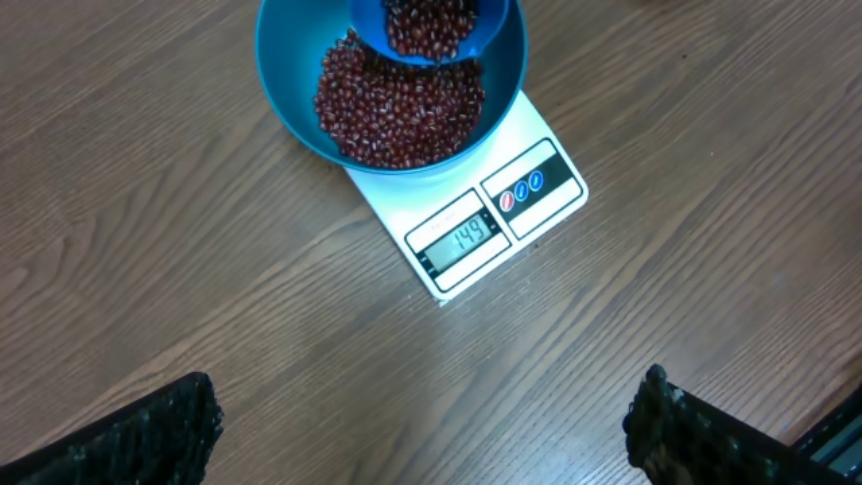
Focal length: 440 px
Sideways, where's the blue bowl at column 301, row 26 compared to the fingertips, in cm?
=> 9 cm left
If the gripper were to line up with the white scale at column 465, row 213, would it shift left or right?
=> right
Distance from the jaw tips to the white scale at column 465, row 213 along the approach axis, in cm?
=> 25 cm
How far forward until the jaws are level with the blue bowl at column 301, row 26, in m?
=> 0.27 m
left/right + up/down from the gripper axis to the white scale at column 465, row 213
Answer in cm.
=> 3 cm right, 6 cm down
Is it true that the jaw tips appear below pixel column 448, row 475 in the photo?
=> no
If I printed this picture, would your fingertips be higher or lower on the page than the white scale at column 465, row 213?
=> lower
